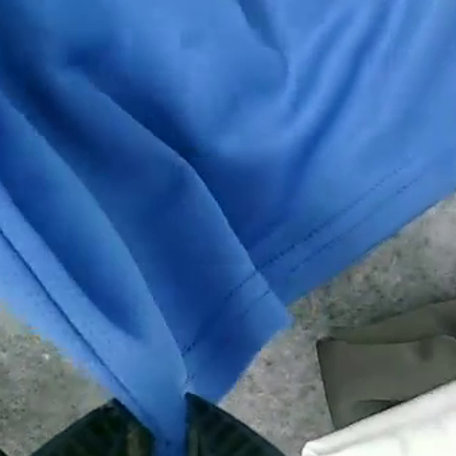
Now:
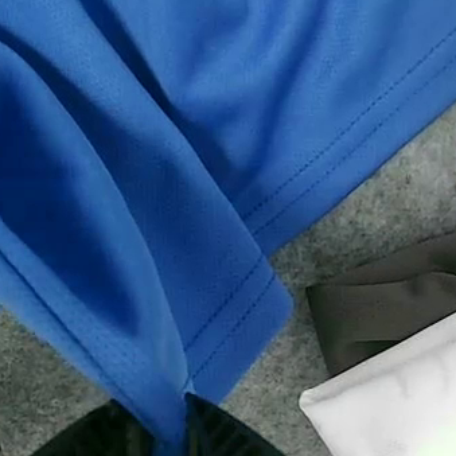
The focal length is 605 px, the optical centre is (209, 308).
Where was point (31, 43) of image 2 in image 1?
[65, 101]
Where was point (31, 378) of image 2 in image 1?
[44, 407]
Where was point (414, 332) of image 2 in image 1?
[420, 396]
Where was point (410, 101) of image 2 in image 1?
[433, 173]
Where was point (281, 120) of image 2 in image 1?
[304, 184]
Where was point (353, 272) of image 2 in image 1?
[364, 329]
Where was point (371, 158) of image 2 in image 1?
[390, 223]
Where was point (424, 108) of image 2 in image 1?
[446, 180]
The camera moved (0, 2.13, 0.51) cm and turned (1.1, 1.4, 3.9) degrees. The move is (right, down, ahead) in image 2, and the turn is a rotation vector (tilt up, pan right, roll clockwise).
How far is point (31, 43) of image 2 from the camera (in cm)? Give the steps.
Match in image 1: (65, 101)
Lens distortion: small
With the camera's turn undone = (65, 101) rotated by (-1.1, -1.4, -3.9) degrees = (37, 123)
Disparity in y = 123 - 43 = 80 px
Pixels from centre = 123 - 308 = -185 px
Depth = (focal length · move down - pixels from centre · move ahead) / disparity = (605 · 2.13 - (-185) · 0.51) / 80 = (1288.65 - (-94.35)) / 80 = 1383 / 80 = 17.3 cm
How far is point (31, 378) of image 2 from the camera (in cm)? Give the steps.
Match in image 1: (44, 407)
Lens distortion: small
With the camera's turn undone = (44, 407) rotated by (-1.1, -1.4, -3.9) degrees = (35, 431)
Disparity in y = 431 - 378 = 53 px
Pixels from centre = 431 - 308 = 123 px
Depth = (focal length · move down - pixels from centre · move ahead) / disparity = (605 · 2.13 - 123 · 0.51) / 53 = (1288.65 - 62.73) / 53 = 1225.92 / 53 = 23.1 cm
